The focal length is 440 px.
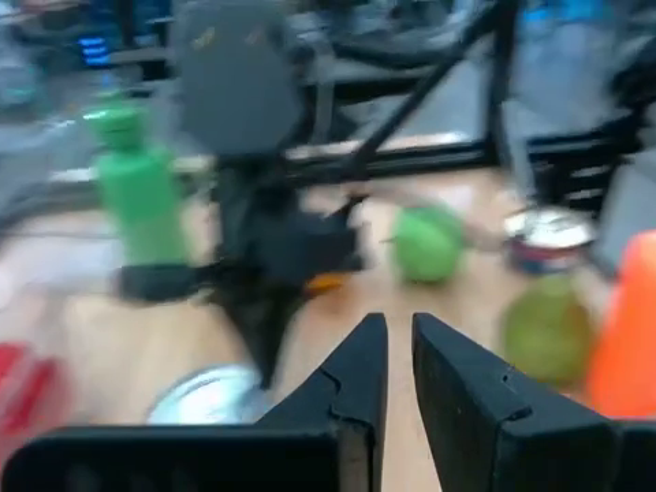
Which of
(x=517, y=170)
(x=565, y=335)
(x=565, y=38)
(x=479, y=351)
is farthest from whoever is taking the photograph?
(x=565, y=38)

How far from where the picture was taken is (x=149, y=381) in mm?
382

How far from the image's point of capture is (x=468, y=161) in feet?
2.25

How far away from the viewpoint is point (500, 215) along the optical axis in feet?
1.84

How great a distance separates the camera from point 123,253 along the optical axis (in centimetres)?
45.7

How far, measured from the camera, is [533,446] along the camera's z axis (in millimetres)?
47

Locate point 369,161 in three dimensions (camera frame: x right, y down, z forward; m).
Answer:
(0.067, -0.132, 0.698)

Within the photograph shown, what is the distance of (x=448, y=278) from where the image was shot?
46.1 centimetres

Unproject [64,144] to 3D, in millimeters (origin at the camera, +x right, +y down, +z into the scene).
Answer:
(-248, -96, 431)

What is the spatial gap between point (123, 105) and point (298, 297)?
0.873 feet

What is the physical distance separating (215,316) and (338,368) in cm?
38.8

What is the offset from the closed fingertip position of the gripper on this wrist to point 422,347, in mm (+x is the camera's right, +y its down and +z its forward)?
(3, 1, -18)

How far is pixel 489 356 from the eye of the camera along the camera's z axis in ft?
0.26

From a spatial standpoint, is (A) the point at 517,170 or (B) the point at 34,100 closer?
(B) the point at 34,100

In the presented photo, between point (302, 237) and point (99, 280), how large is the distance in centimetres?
35.2

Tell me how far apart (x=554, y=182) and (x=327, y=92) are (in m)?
0.54

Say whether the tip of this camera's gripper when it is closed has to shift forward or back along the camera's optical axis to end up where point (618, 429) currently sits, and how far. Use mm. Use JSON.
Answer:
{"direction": "back", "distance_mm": 74}

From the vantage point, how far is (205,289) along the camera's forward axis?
0.946ft

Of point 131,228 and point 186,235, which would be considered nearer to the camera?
point 131,228

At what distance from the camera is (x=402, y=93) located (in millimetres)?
1015

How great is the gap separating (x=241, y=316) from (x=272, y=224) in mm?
66

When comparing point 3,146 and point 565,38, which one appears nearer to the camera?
point 3,146

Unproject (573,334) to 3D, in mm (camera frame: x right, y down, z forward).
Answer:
(178, 64, 308)

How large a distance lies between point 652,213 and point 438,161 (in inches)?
76.50

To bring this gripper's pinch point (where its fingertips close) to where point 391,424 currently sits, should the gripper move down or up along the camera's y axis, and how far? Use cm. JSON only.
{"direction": "down", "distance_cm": 11.2}

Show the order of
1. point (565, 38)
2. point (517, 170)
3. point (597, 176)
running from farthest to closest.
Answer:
point (565, 38)
point (597, 176)
point (517, 170)

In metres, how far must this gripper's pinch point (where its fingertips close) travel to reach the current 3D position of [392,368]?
0.28
